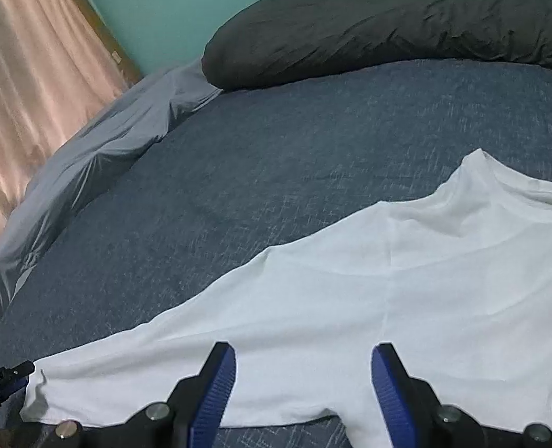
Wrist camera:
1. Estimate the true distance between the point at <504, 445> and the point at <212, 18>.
It comes to 1531 mm.
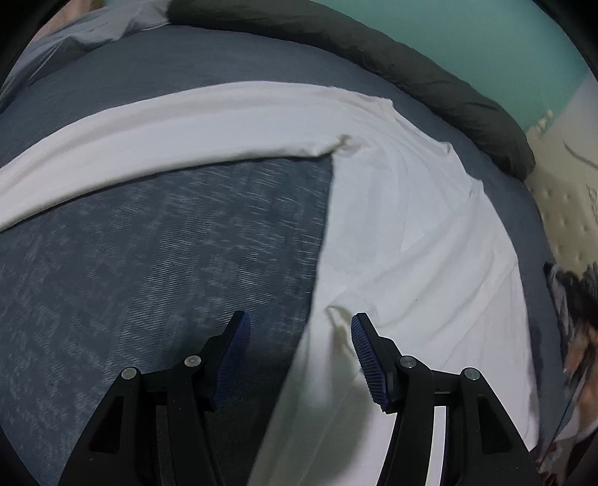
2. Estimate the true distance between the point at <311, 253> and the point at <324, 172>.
It comes to 101 mm.
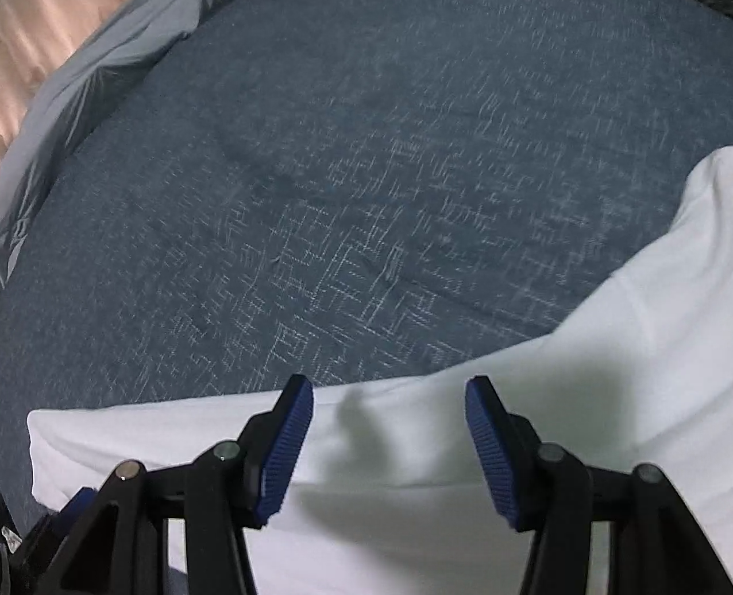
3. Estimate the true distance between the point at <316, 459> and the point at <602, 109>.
It comes to 293 mm.
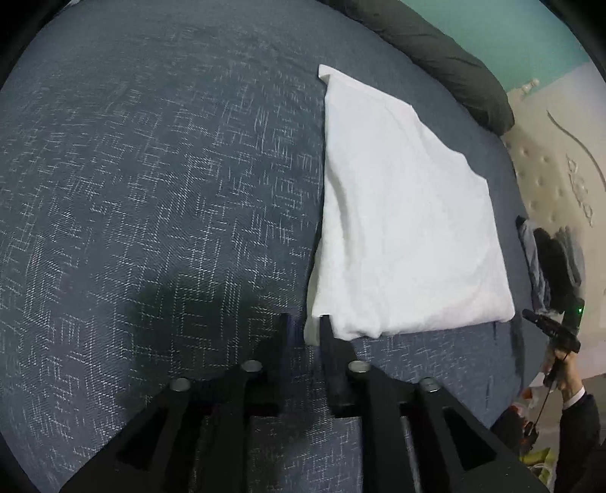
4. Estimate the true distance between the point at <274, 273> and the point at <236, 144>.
It comes to 98 mm.
